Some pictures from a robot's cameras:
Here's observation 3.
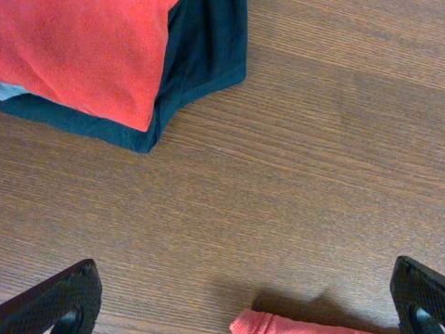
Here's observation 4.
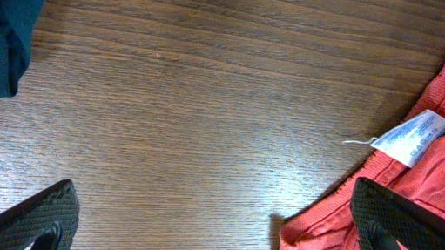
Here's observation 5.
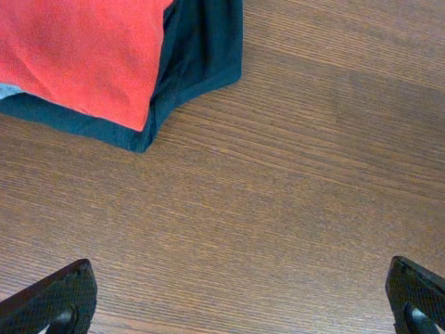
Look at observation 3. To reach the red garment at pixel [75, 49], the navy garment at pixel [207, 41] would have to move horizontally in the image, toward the left.
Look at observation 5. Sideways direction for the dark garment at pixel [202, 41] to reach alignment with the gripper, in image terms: right.
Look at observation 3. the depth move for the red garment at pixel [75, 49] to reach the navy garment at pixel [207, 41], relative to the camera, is farther
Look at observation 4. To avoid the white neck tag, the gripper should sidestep left.
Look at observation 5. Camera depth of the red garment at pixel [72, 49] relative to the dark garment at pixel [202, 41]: closer.
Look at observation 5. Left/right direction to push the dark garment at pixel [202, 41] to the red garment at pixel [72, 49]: left.
